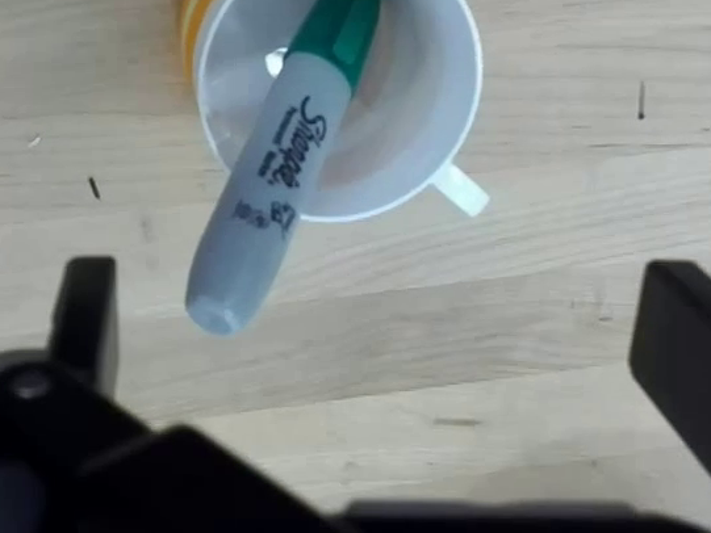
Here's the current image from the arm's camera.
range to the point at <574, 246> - 377 millimeters
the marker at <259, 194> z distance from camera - 230 millimeters
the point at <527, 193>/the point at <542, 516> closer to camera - the point at <542, 516>
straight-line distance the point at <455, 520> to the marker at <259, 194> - 140 millimeters
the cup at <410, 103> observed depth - 274 millimeters
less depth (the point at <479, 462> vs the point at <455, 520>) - the point at <455, 520>
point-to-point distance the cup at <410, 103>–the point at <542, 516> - 186 millimeters
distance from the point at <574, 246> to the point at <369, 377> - 91 millimeters
